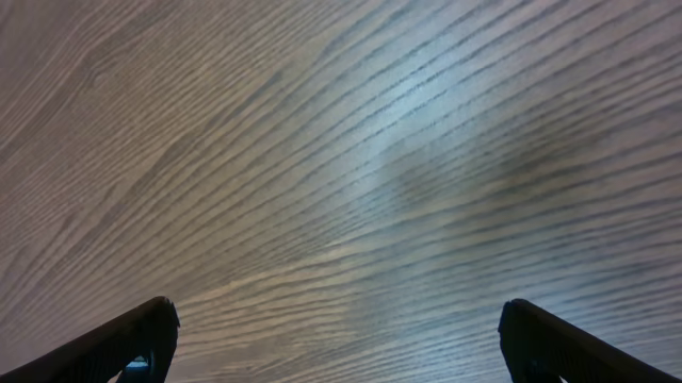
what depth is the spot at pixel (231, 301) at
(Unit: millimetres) 285 mm
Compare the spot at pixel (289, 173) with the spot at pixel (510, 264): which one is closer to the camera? The spot at pixel (510, 264)
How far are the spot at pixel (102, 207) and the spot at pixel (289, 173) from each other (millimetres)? 199 mm
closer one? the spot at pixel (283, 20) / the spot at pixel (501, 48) The spot at pixel (501, 48)
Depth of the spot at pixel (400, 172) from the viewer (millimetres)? 214 mm
